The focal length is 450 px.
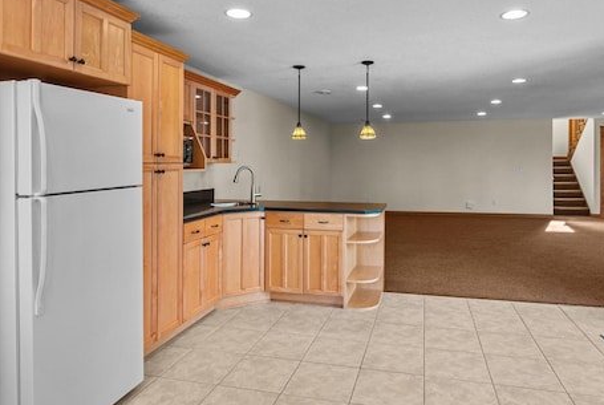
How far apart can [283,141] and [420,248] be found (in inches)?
113

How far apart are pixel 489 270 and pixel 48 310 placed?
16.6 ft

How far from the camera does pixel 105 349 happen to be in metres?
2.51

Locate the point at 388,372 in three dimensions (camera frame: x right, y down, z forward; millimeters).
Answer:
(562, 1095, 3025)

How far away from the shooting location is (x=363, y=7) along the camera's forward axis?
2958 mm

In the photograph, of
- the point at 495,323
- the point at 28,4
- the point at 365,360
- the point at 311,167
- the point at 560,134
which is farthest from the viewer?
the point at 560,134

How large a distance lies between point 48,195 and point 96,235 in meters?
0.38

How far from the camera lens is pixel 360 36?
3.65 m

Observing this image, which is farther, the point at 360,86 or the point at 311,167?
the point at 311,167

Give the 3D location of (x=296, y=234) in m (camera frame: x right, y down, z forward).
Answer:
(-0.05, 0.30, 4.43)

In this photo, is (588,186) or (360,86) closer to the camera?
(360,86)

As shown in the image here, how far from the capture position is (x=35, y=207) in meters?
2.05

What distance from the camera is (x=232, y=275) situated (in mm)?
4389

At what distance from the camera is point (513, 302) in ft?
14.8

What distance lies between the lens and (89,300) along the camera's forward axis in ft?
7.83

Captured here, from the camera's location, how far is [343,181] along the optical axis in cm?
1165

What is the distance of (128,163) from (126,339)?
1.00 metres

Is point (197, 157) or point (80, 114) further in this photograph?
point (197, 157)

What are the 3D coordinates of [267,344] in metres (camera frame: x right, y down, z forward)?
(-0.26, 1.06, 3.51)

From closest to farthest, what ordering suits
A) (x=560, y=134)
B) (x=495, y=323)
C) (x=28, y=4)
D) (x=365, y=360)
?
(x=28, y=4)
(x=365, y=360)
(x=495, y=323)
(x=560, y=134)

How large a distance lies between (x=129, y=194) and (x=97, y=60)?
786 millimetres

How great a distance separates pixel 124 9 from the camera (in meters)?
2.69

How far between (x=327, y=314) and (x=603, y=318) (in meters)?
2.42
